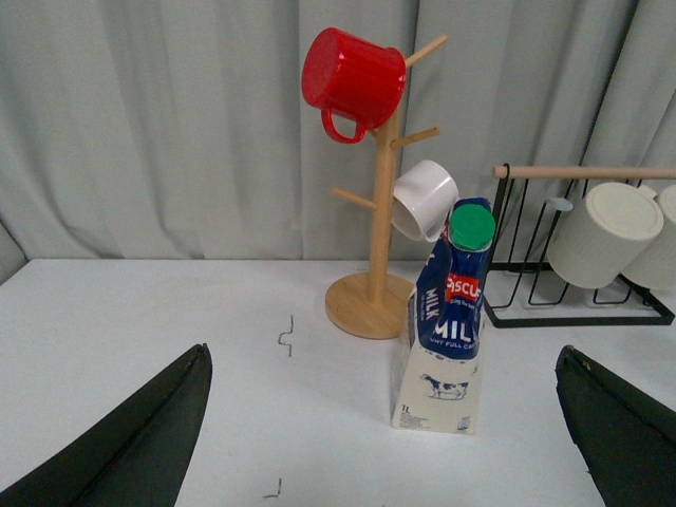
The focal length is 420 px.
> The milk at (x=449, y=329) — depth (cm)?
~29.2 centimeters
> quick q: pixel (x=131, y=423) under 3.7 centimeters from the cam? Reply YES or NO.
NO
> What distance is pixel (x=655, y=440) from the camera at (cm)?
~7.2 centimeters
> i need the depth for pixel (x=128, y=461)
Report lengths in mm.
~68 millimeters
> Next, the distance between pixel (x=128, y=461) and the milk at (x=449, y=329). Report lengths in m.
~0.251 meters
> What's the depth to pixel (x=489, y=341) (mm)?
~479 millimeters
